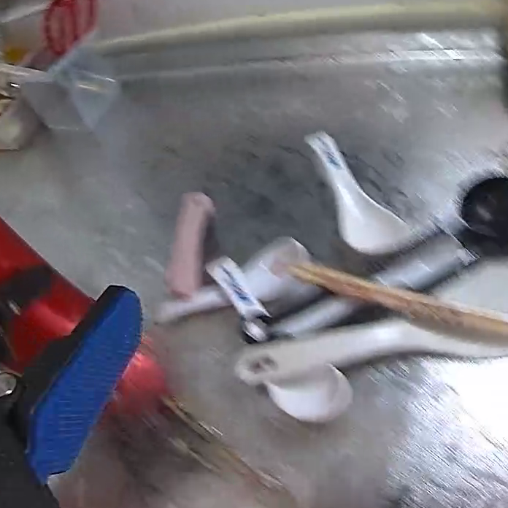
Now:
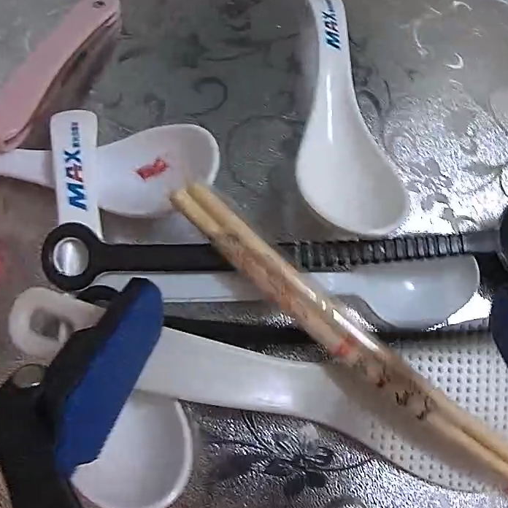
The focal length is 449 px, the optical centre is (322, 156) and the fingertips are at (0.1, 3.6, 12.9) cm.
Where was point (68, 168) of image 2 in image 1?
[232, 287]
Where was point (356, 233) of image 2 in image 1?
[384, 253]
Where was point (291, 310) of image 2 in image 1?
[373, 299]
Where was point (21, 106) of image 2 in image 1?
[187, 270]
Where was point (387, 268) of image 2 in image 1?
[411, 262]
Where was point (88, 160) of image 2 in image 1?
[240, 278]
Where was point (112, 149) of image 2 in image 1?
[249, 269]
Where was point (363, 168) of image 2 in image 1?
[378, 220]
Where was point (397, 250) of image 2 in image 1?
[407, 251]
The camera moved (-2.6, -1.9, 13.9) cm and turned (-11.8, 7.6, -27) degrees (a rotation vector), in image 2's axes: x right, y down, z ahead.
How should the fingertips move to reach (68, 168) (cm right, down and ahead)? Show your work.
Match in image 1: (232, 287)
Lens distortion: too large to triangulate
Estimated depth: about 13.4 cm
Right of the camera: about -8.6 cm
Down from the camera: about 0.4 cm
From the fingertips = (right, down, depth) - fingertips = (-8.6, 0.4, 13.4) - (0.1, 3.6, 12.9) = (-8.7, -3.2, 0.5) cm
Between the fingers? no
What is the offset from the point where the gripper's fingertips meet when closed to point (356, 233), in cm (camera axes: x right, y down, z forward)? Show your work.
Match in image 1: (384, 253)
Lens distortion: small
Corrected for the turn = (384, 253) rotated by (11.8, -7.6, 27) degrees = (297, 165)
Parallax in y = 165 - 233 = -68 px
Pixels from centre = 165 - 156 = 9 px
Depth = (focal length * move down - pixels from centre * move ahead) / parallax = (449 * (-1.9) - 9 * 13.9) / (-68) = (-853.1 - 125.1) / (-68) = -978.2 / (-68) = 14.4 cm
Right of the camera = (x - centre x) * depth / focal length = (356 - 322) * 14.4 / 449 = 1.1 cm
Down from the camera = (y - centre y) * depth / focal length = (233 - 156) * 14.4 / 449 = 2.5 cm
From the fingertips = (right, down, depth) - fingertips = (1.1, 2.5, 14.4) - (0.1, 3.6, 12.9) = (1.0, -1.1, 1.5) cm
Between the fingers? no
